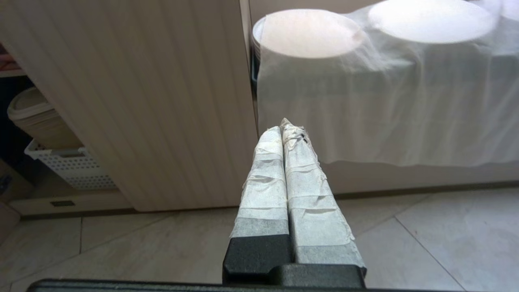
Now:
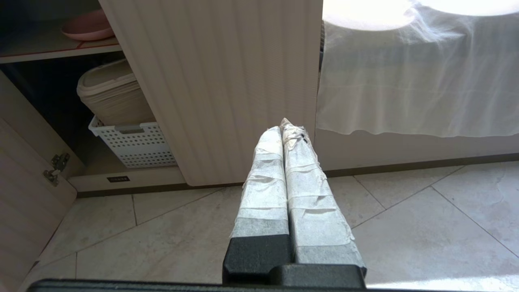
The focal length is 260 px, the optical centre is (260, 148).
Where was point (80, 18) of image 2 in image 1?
hidden
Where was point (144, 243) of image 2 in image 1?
[84, 275]
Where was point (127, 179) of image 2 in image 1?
[72, 203]
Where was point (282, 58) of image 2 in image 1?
[209, 87]
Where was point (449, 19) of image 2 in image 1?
[399, 44]
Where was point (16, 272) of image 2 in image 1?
out of view
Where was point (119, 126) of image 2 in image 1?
[58, 150]
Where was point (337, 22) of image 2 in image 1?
[274, 46]
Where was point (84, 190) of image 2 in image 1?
[28, 214]
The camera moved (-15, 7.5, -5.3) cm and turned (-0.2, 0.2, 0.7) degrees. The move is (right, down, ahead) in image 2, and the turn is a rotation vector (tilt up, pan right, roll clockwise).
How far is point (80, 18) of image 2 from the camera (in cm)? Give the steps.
Same point in image 1: hidden, so can't triangulate
Depth ≈ 74.5 cm
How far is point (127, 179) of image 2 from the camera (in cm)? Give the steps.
Same point in image 1: (72, 203)
Lens distortion: small
Without the rotation = (72, 203) rotated by (0.2, -0.2, -0.7) degrees = (71, 204)
Parallax in x = 71 − 127 = -56 px
Pixels from centre = 71 − 260 = -189 px
Depth = (focal length × move right − pixels from centre × move ahead) ÷ parallax = (260 × (-15) − (-189) × (-5.3)) ÷ (-56) = (-3900 − 1001.7) ÷ (-56) = -4901.7 ÷ (-56) = 87.5 cm
